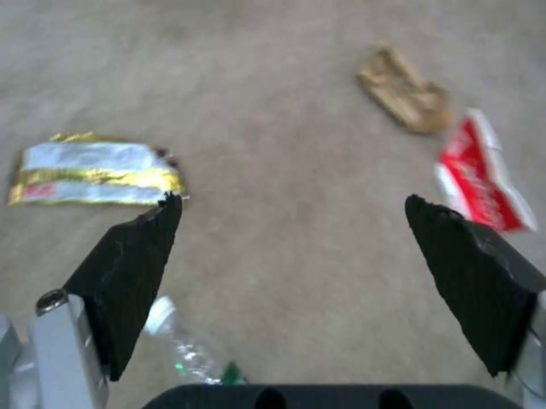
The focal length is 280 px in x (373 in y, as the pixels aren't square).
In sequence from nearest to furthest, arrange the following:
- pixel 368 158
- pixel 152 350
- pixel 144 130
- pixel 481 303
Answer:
pixel 481 303 < pixel 152 350 < pixel 144 130 < pixel 368 158

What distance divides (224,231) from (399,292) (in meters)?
0.278

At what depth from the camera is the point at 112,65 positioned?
0.415 meters

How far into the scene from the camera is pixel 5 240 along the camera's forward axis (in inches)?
12.63

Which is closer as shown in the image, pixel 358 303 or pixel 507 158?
pixel 358 303

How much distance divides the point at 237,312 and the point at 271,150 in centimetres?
19.3

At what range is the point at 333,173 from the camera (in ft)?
1.505

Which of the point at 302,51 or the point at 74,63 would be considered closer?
the point at 74,63

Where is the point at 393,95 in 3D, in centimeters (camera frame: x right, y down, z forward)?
(22.2, -15.4, 51.2)

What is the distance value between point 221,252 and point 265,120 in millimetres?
181

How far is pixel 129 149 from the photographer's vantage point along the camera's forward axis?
1.192ft

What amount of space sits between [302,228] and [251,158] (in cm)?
11.2

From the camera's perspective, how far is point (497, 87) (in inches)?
25.22

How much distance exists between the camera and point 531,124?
2.075 feet

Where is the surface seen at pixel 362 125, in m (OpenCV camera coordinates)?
(0.161, -0.109, 0.503)

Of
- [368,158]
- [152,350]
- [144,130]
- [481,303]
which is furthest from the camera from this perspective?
[368,158]

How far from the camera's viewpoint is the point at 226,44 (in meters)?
0.478

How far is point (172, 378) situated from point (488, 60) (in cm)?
83.2

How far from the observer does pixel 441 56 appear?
62.0 cm

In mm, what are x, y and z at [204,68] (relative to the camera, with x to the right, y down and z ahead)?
(-115, -169, 453)

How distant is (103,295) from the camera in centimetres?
7.1

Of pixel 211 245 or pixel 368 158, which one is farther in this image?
pixel 368 158

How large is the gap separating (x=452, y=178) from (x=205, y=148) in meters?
0.441
